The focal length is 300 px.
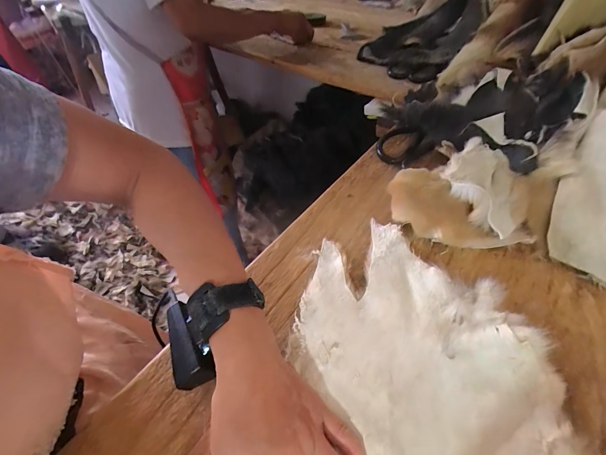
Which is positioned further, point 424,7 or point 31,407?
point 424,7

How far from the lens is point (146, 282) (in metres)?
1.320

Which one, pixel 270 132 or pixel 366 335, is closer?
pixel 366 335

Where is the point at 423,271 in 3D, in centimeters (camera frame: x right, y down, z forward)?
(12.4, 4.5, 30.8)

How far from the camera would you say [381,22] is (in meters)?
0.958

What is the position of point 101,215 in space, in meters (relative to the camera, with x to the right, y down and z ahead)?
(-1.037, -0.061, 1.548)

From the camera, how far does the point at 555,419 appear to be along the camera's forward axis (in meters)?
0.226

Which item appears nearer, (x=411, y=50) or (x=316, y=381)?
(x=316, y=381)

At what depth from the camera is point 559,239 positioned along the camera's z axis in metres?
0.319

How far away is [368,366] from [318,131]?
3.790 ft

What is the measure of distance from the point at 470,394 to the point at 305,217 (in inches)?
9.43

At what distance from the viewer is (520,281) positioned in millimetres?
311

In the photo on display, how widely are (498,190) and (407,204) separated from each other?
0.106m

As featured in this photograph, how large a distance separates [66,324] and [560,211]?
1.542 ft

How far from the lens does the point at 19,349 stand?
19.2 centimetres

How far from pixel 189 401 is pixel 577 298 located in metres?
0.378

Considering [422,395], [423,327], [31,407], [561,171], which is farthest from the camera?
[561,171]

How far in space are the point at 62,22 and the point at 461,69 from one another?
5.203ft

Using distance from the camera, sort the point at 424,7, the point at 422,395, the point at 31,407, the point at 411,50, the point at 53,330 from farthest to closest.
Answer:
the point at 424,7, the point at 411,50, the point at 422,395, the point at 53,330, the point at 31,407

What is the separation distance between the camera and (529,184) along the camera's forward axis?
0.340 metres

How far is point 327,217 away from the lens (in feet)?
1.215

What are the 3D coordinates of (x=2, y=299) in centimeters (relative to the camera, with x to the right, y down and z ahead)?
(-18.2, 4.4, 18.2)

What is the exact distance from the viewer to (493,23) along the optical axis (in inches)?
20.46
